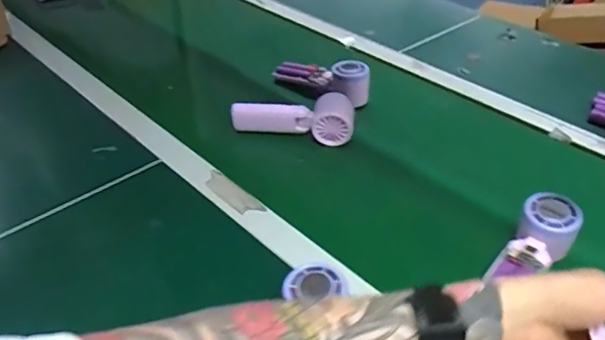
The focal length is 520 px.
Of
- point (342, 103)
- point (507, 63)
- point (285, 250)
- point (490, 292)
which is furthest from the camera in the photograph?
point (507, 63)

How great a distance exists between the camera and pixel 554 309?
0.366 metres

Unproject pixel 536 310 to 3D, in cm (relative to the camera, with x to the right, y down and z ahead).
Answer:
(16.9, 10.0, 36.7)

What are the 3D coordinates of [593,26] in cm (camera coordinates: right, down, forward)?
(71.8, -35.5, 126.3)

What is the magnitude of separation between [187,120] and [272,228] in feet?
3.854

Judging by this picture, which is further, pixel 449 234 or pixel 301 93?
pixel 301 93

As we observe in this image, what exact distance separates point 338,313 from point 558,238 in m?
0.293

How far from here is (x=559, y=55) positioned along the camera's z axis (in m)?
0.939

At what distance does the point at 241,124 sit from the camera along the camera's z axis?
71.4 cm

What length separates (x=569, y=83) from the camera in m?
0.920

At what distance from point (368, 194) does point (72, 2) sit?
2.734 ft

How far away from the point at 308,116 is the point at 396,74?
7.64 inches

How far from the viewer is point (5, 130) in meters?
0.925

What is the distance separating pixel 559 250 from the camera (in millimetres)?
515

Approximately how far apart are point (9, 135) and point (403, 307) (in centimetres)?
83.4

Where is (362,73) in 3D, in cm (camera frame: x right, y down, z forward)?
(8.8, -14.1, 75.6)

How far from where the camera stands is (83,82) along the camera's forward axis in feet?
2.845

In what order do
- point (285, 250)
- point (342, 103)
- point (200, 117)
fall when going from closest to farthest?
point (285, 250) → point (342, 103) → point (200, 117)

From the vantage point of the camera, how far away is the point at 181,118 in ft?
5.567

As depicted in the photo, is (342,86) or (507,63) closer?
(342,86)

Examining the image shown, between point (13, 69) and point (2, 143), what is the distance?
0.150 meters

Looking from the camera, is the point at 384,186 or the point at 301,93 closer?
the point at 384,186

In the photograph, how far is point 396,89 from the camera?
79.5cm
